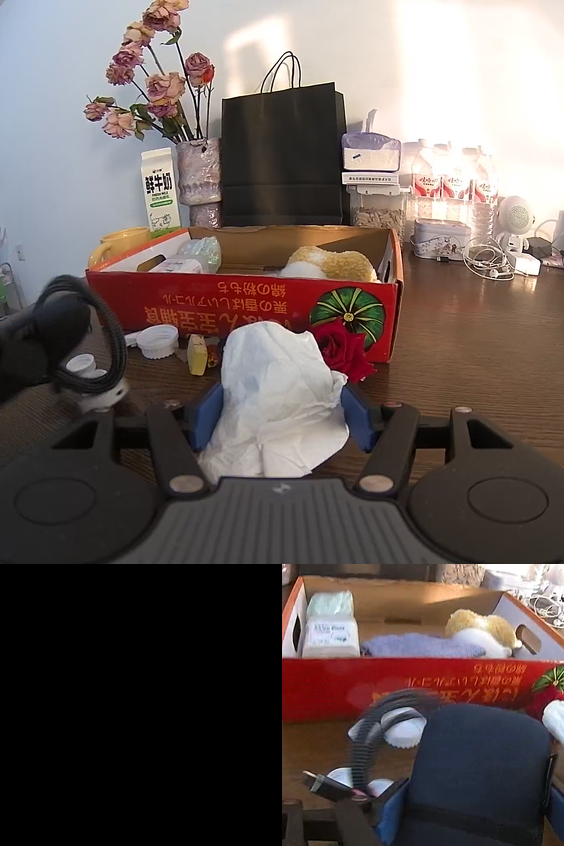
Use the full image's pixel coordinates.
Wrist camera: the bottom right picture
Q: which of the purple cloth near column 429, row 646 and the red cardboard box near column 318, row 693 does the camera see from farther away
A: The purple cloth.
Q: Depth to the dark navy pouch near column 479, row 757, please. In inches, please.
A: Approx. 5.3in.
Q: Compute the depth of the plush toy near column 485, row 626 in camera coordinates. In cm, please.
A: Approx. 39.1cm.
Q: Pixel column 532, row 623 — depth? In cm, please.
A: Approx. 41.8cm.
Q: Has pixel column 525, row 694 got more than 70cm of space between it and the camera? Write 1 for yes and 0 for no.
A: 0
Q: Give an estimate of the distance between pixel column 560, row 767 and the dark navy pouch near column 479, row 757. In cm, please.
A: Approx. 18.9cm.
